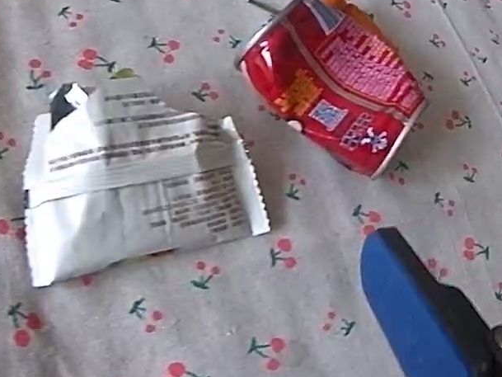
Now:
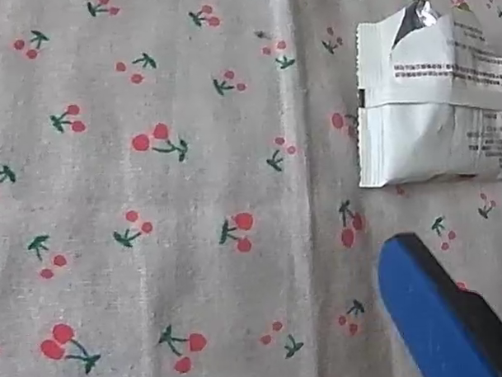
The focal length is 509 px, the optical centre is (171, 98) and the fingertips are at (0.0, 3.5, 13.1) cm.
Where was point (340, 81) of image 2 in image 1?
[6, 185]
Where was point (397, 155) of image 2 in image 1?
[59, 252]
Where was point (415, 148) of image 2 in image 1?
[75, 242]
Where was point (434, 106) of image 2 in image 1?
[89, 195]
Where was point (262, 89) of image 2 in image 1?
out of view
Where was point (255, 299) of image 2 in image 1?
out of view
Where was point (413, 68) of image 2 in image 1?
[65, 159]
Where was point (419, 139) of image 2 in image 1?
[77, 232]
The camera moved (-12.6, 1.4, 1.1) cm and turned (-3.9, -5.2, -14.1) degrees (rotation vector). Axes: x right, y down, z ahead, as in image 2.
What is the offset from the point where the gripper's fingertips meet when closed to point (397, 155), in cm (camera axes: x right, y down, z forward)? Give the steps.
Same point in image 1: (59, 252)
Lens distortion: too large to triangulate
Depth by eye: about 18.3 cm
Right of the camera: about 8.8 cm
Down from the camera: about 2.2 cm
Offset = (right, down, depth) - fingertips = (8.8, 2.2, 18.3) - (0.0, 3.5, 13.1) = (8.8, -1.3, 5.2) cm
Between the fingers? no
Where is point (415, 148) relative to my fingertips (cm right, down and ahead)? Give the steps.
Same point in image 1: (75, 242)
Lens distortion: too large to triangulate
Depth by eye: about 18.2 cm
Right of the camera: about 9.6 cm
Down from the camera: about 2.0 cm
Offset = (right, down, depth) - fingertips = (9.6, 2.0, 18.2) - (0.0, 3.5, 13.1) = (9.6, -1.5, 5.1) cm
Between the fingers? no
